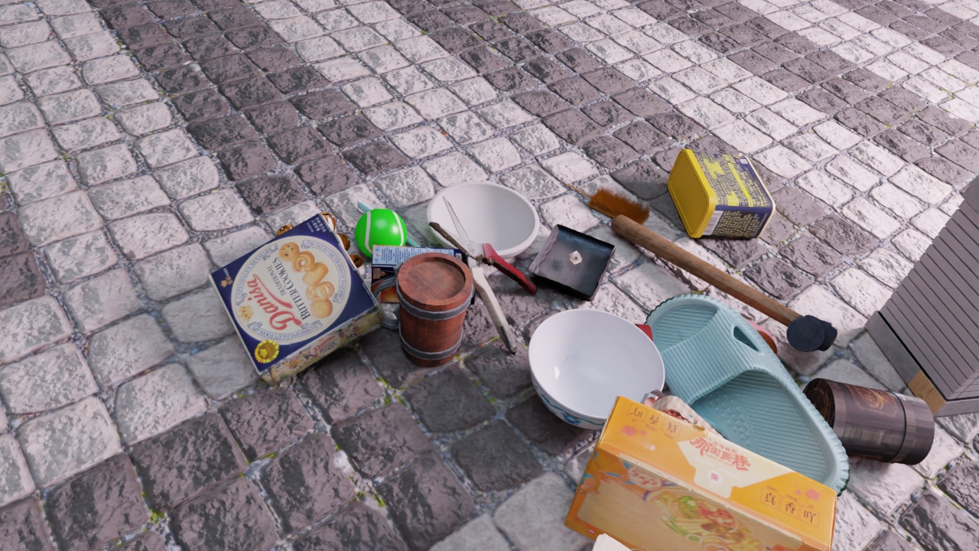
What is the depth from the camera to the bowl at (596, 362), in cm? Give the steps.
Edge pixels: (530, 369), (664, 369)
Real span across the view ≈ 14.5 cm
Apparent span = 664 - 530 = 134 px
Focal length ≈ 700 px
Distance from the camera = focal length * real span / apparent span = 700 * 14.5 / 134 = 75.7 cm
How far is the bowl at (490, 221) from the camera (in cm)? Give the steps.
Edge pixels: (444, 188), (525, 250)
Real span across the view ≈ 13.6 cm
Apparent span = sqrt((525 - 444)^2 + (250 - 188)^2) = 102 px
Distance from the camera = focal length * real span / apparent span = 700 * 13.6 / 102 = 93.3 cm
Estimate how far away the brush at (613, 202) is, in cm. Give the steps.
Edge pixels: (567, 185), (648, 216)
Real span across the view ≈ 12.8 cm
Apparent span = sqrt((648 - 567)^2 + (216 - 185)^2) = 87 px
Distance from the camera = focal length * real span / apparent span = 700 * 12.8 / 87 = 103.0 cm
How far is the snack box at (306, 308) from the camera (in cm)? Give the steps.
Edge pixels: (238, 336), (356, 268)
Real span across the view ≈ 15.1 cm
Apparent span = sqrt((356 - 238)^2 + (336 - 268)^2) = 136 px
Distance from the camera = focal length * real span / apparent span = 700 * 15.1 / 136 = 77.7 cm
